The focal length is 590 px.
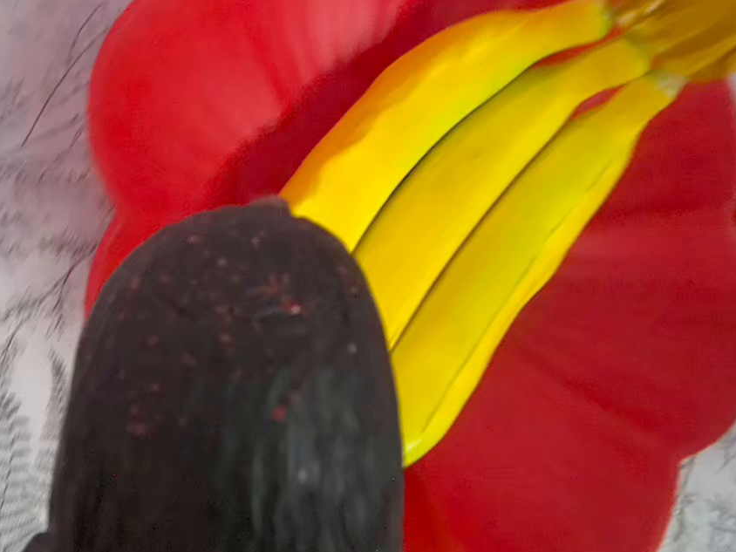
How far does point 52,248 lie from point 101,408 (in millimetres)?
158

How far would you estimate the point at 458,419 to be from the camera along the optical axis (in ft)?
0.854

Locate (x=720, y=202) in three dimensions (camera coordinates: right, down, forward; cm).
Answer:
(12.3, -2.7, 25.3)

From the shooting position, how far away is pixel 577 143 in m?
0.231

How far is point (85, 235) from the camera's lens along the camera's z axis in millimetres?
206

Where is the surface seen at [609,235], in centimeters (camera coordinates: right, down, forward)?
(9.0, -1.6, 26.2)

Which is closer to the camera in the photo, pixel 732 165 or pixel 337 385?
pixel 337 385

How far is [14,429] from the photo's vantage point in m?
0.195

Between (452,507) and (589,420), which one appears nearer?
(452,507)

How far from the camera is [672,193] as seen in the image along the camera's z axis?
256mm

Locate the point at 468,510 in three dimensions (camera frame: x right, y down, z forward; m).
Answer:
(0.032, 0.078, 0.235)

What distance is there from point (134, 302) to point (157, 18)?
135 millimetres

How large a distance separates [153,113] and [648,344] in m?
0.202

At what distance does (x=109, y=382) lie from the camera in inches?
2.83

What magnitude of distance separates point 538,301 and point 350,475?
20.7 centimetres

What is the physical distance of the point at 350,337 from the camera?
0.269 ft

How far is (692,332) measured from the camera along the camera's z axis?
0.256 m

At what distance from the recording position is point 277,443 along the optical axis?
2.74 inches

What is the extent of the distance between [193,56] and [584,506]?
20.4cm

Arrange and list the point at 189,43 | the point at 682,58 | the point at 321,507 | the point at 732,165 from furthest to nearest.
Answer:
the point at 732,165 → the point at 682,58 → the point at 189,43 → the point at 321,507

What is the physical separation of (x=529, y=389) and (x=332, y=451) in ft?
0.678

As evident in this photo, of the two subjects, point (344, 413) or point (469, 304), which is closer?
point (344, 413)

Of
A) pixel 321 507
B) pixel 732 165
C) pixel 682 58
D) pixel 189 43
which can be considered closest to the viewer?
pixel 321 507
